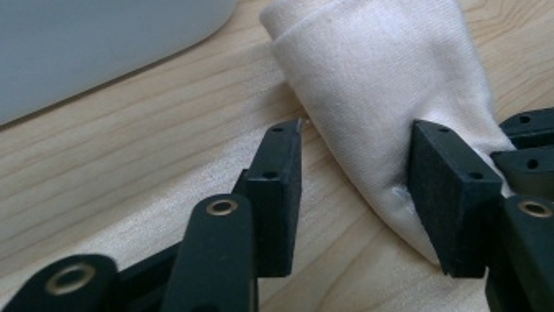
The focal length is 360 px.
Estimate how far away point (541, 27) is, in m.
0.17
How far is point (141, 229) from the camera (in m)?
0.10
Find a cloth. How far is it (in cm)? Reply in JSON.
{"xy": [377, 58], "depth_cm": 8.9}
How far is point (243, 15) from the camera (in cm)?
14.3
